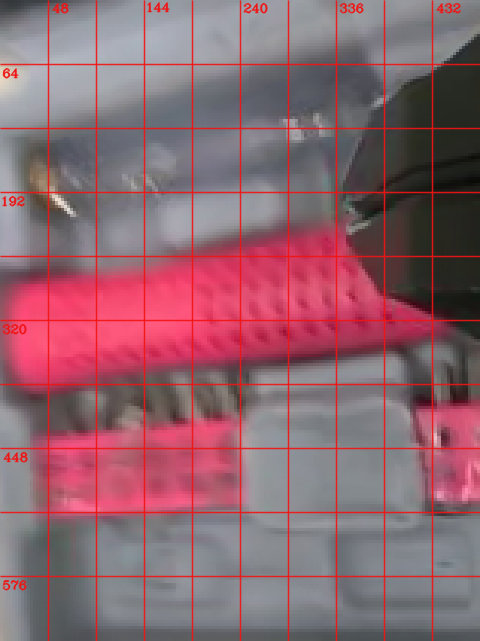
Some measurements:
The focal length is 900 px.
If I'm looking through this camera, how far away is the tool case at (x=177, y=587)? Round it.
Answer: Somewhere near 18 centimeters.
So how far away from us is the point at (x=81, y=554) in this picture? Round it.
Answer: Its depth is about 19 centimeters.
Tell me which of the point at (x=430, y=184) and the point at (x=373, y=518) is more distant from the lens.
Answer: The point at (x=373, y=518) is the more distant one.
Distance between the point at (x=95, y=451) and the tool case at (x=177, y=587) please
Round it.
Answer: I'd say 3 centimeters.
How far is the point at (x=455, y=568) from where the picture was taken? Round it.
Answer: Approximately 16 centimeters.
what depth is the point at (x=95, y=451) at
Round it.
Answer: I'd say 17 centimeters.
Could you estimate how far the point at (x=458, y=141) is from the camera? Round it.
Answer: That's 7 centimeters.
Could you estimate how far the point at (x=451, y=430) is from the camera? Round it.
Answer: That's 14 centimeters.
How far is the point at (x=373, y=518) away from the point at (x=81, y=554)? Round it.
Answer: They're about 7 centimeters apart.
